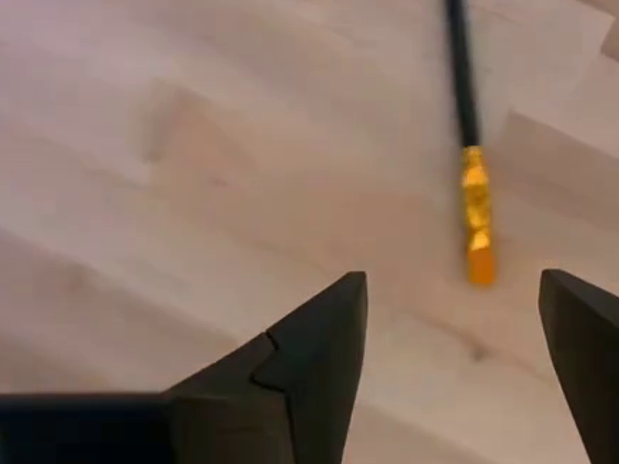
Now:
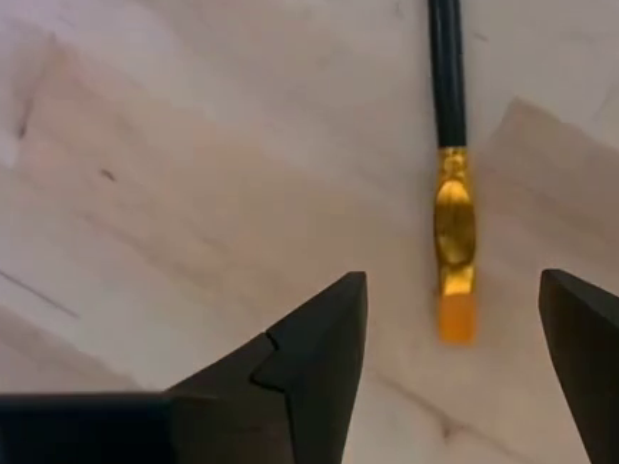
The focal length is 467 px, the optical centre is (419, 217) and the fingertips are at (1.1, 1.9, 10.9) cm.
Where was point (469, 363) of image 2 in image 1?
[494, 301]
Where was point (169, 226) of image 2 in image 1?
[266, 217]
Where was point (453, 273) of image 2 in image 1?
[477, 234]
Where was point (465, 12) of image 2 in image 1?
[475, 54]
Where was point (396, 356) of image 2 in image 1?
[434, 297]
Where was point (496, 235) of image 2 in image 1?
[504, 205]
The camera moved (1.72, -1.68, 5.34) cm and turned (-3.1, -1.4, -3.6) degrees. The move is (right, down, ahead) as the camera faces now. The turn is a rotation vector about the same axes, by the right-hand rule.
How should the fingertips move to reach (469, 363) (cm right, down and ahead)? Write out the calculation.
Same point in image 1: (494, 301)
Lens distortion: small
Without the rotation = (494, 301) rotated by (3.1, 1.4, 3.6) degrees = (500, 280)
Shift in y = 280 - 363 = -83 px
Pixels from centre = 280 - 217 = 63 px
Depth = (focal length * move down - pixels from centre * move ahead) / shift = (467 * (-1.68) - 63 * 5.34) / (-83) = (-784.56 - 336.42) / (-83) = -1120.98 / (-83) = 13.5 cm
Right of the camera = (x - centre x) * depth / focal length = (469 - 419) * 13.5 / 467 = 1.4 cm
Down from the camera = (y - centre y) * depth / focal length = (363 - 217) * 13.5 / 467 = 4.2 cm
From the fingertips = (right, down, depth) - fingertips = (1.4, 4.2, 13.5) - (1.1, 1.9, 10.9) = (0.3, 2.3, 2.6) cm
Is that point where the fingertips would close? no
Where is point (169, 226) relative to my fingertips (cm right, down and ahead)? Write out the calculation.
Same point in image 1: (266, 217)
Lens distortion: small
Without the rotation = (266, 217) rotated by (3.1, 1.4, 3.6) degrees = (279, 183)
Shift in x = 279 - 169 = 110 px
Pixels from centre = 279 - 419 = -140 px
Depth = (focal length * move right - pixels from centre * move ahead) / shift = (467 * 1.72 - (-140) * 5.34) / 110 = (803.24 - (-747.6)) / 110 = 1550.84 / 110 = 14.1 cm
Right of the camera = (x - centre x) * depth / focal length = (169 - 419) * 14.1 / 467 = -7.5 cm
Down from the camera = (y - centre y) * depth / focal length = (226 - 217) * 14.1 / 467 = 0.3 cm
From the fingertips = (right, down, depth) - fingertips = (-7.5, 0.3, 14.1) - (1.1, 1.9, 10.9) = (-8.6, -1.6, 3.2) cm
Is that point where the fingertips would close? no
